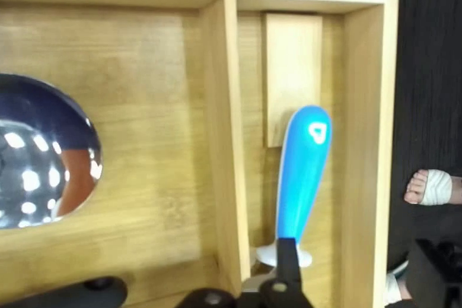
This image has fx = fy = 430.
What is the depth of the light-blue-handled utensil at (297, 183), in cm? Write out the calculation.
Physical span ≈ 2.2 cm
Endpoints: (279, 181), (319, 187)
Apparent span = √((319 − 279)² + (187 − 181)²) = 40 px
Depth = focal length × physical span ÷ apparent span = 430 × 2.2 ÷ 40 = 23.7 cm
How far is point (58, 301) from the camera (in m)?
0.186
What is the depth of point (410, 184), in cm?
122.7
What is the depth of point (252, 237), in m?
0.249
